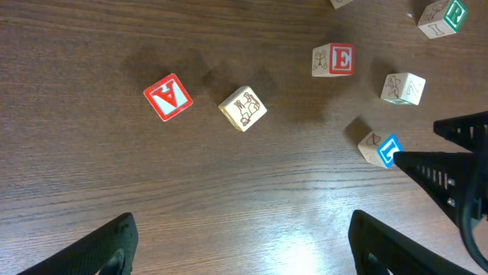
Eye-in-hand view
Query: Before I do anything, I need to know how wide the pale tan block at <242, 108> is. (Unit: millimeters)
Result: 34
